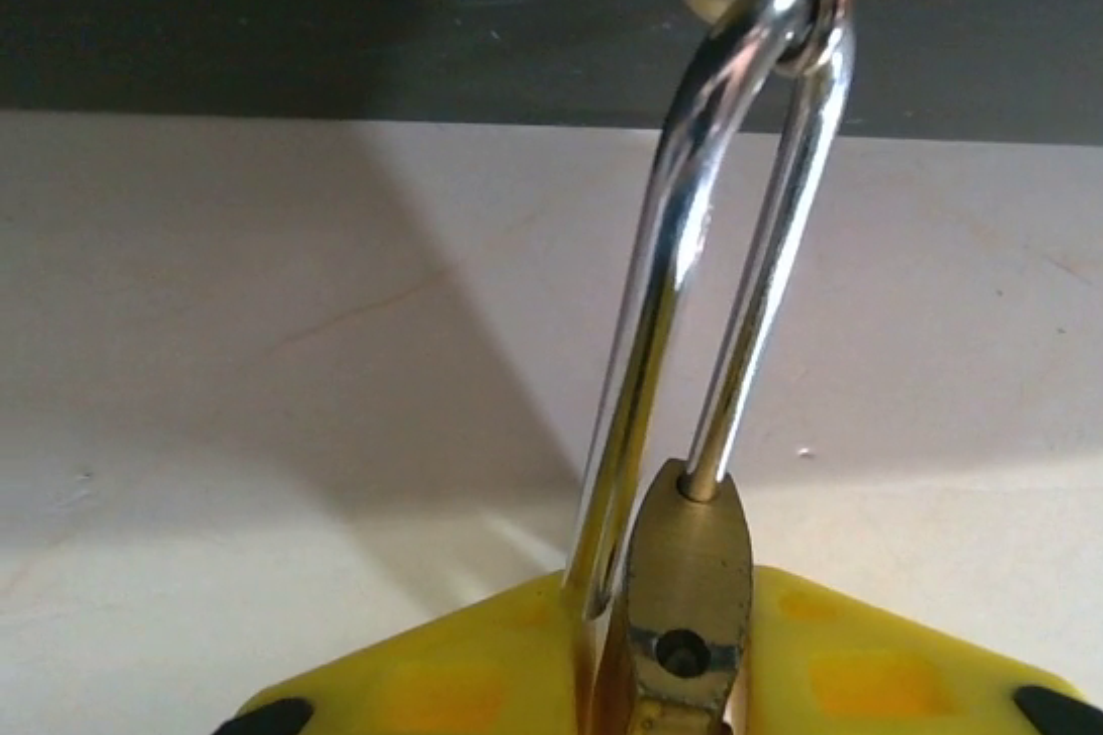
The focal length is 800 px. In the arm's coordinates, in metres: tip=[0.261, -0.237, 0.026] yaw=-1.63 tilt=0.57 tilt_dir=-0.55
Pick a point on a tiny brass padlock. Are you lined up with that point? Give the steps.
Tiny brass padlock: pixel (683, 641)
Spot straight below the gripper: (660, 611)
Error right in the image ≈ -0.004 m
Error up in the image ≈ 0.004 m
Image right, in the arm's axes = (cos(yaw), sin(yaw)) = (cos(-1.63), sin(-1.63)) = (-0.059, -0.998)
Image up, in the arm's axes = (-sin(yaw), cos(yaw)) = (0.998, -0.059)
Move = error right * image right + error up * image up = -0.004 * (-0.059, -0.998) + 0.004 * (0.998, -0.059) = (0.004, 0.004) m
Target = tip + move = (0.261, -0.237) + (0.004, 0.004) = (0.265, -0.233) m
Length of the move = sqrt(0.004^2 + 0.004^2) = 0.006 m
Lined up (within 0.02 m)? 0.006 < 0.02, so yes
